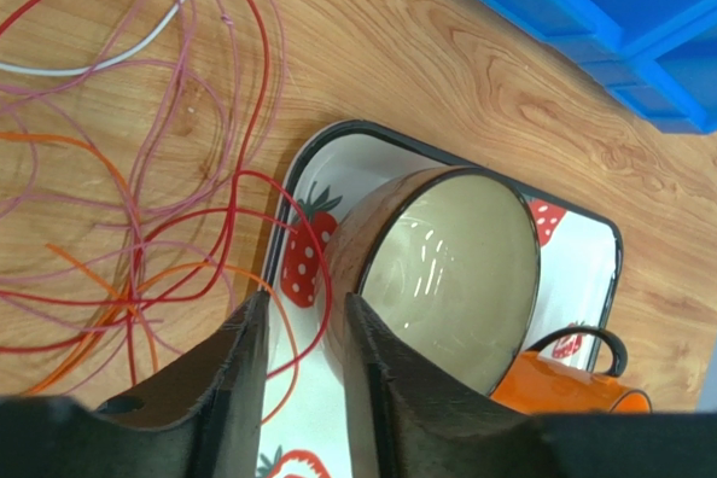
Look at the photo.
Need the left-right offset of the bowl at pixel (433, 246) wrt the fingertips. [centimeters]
right 6.9
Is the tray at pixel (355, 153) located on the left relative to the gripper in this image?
No.
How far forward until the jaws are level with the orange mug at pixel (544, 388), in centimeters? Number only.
7.2
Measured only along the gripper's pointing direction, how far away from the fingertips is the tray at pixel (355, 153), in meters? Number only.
0.124
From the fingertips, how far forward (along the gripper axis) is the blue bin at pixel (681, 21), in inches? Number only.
8.0
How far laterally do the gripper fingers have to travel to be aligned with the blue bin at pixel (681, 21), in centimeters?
right 21.0
